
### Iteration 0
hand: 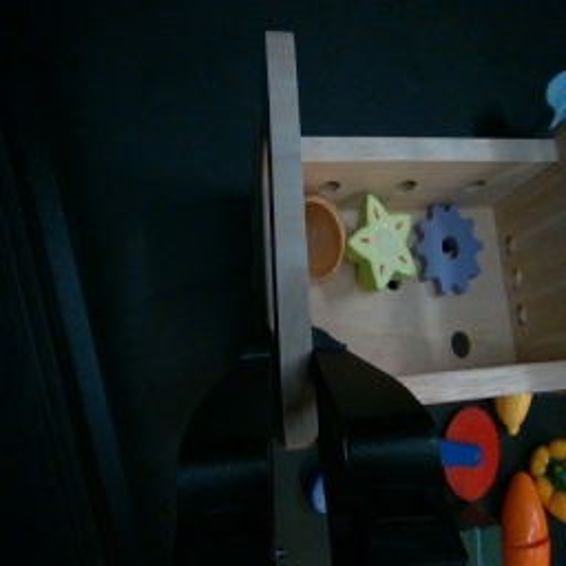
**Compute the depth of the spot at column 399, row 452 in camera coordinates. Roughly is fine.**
0.07 meters


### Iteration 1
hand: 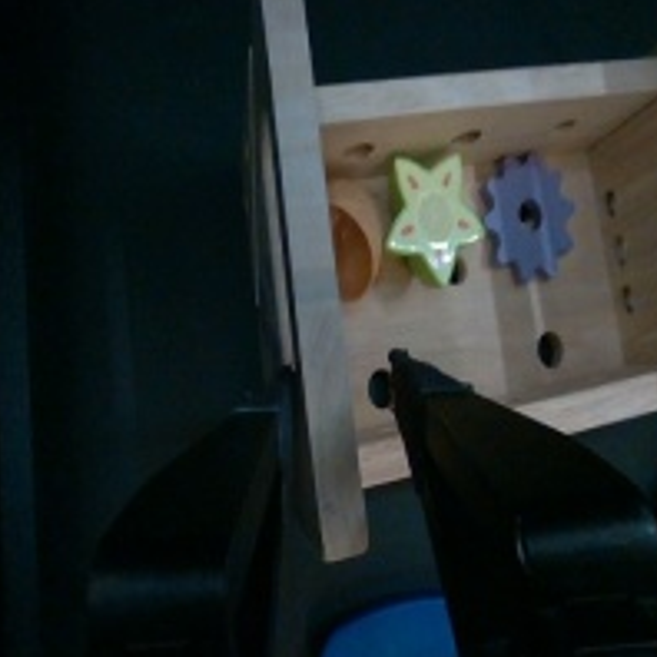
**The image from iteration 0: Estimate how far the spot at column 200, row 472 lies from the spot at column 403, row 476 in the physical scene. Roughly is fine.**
0.04 meters

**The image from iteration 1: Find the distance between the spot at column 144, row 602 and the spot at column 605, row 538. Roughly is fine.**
0.06 meters

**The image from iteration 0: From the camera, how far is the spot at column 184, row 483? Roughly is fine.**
0.07 meters

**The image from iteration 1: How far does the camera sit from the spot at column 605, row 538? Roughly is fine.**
0.07 meters

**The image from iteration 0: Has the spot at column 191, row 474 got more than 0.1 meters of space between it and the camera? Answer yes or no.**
No

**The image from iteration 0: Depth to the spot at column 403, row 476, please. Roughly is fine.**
0.07 meters

